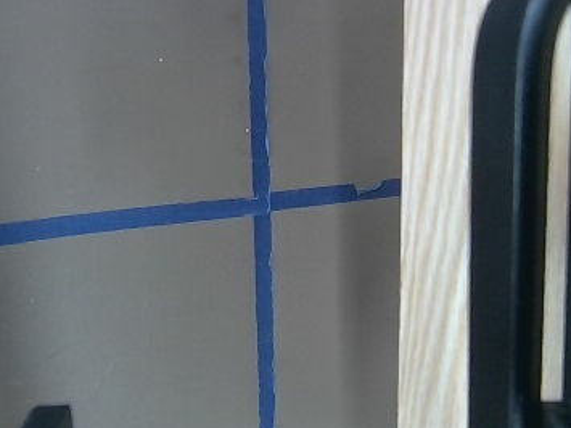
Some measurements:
how far apart the surface at (282, 420) and the surface at (95, 227)
A rough figure will do. 15 centimetres
Let me know whether the surface at (248, 369) is farther from the camera than 20 centimetres. True or false? True
the surface at (95, 227) vs the surface at (433, 383), which is further away The surface at (95, 227)
What's the distance to the surface at (177, 7) from the camera position? A rough figure will do. 34 centimetres
What distance separates the surface at (32, 367) from the camera? A rough figure will do. 35 centimetres
Calculate the distance from the surface at (248, 369) to the surface at (177, 7). A rough figure will do. 19 centimetres
Need depth of the surface at (282, 420) from the camera. A rough figure will do. 41 centimetres
